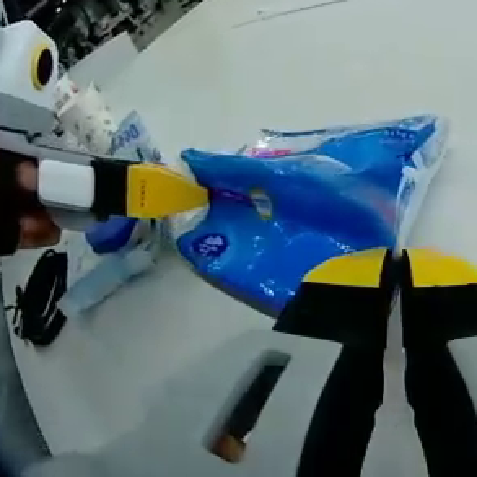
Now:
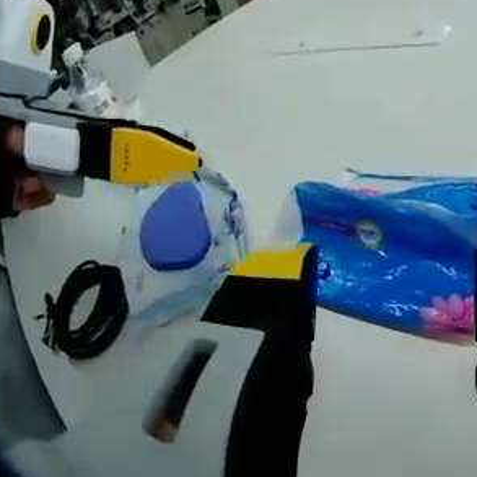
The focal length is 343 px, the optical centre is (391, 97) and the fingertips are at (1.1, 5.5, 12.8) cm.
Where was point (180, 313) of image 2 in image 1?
[107, 294]
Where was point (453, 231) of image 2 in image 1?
[335, 192]
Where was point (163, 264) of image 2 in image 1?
[99, 246]
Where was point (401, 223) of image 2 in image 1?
[287, 187]
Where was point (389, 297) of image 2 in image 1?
[270, 275]
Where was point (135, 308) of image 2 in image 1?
[71, 289]
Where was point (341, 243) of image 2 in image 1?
[241, 215]
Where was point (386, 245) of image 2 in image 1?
[276, 214]
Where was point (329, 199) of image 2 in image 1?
[216, 166]
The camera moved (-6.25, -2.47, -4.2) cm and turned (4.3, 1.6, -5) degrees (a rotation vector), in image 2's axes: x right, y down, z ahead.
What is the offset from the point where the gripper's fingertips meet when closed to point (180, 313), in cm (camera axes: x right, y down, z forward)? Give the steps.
Same point in image 1: (107, 294)
Lens distortion: too large to triangulate
Depth: about 16.2 cm
Right of the camera: about -14.1 cm
Down from the camera: about 14.4 cm
From the fingertips = (right, down, depth) - fingertips = (-14.1, 14.4, 16.2) - (1.1, 5.5, 12.8) = (-15.2, 8.9, 3.4) cm
Between the fingers? no
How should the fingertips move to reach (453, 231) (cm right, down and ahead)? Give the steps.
Same point in image 1: (335, 192)
Lens distortion: large, but it mostly cancels out here
With the camera's turn undone = (335, 192) rotated by (-4.3, -1.6, 5) degrees = (314, 215)
Disparity in x = 314 - 453 = -139 px
Pixels from centre = 314 - 391 = -77 px
Depth = (focal length * move right - pixels from centre * move ahead) / disparity = (343 * (-6.25) - (-77) * (-4.2)) / (-139) = (-2143.75 - 323.4) / (-139) = -2467.15 / (-139) = 17.7 cm
Right of the camera: about 3.4 cm
Down from the camera: about 7.4 cm
From the fingertips = (right, down, depth) - fingertips = (3.4, 7.4, 17.7) - (1.1, 5.5, 12.8) = (2.3, 1.9, 4.9) cm
Between the fingers? no
